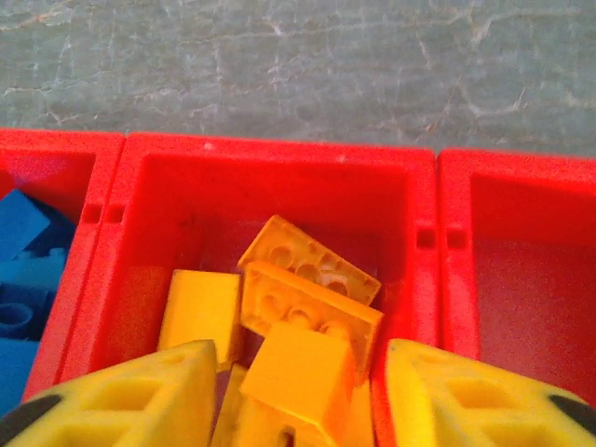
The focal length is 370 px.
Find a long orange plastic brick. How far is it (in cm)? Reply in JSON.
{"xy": [280, 244], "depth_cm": 17.9}
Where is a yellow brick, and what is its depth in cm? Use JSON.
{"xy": [203, 298], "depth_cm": 16.5}
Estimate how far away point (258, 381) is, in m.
0.134
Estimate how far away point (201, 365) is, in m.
0.080
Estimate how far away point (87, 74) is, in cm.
25.6
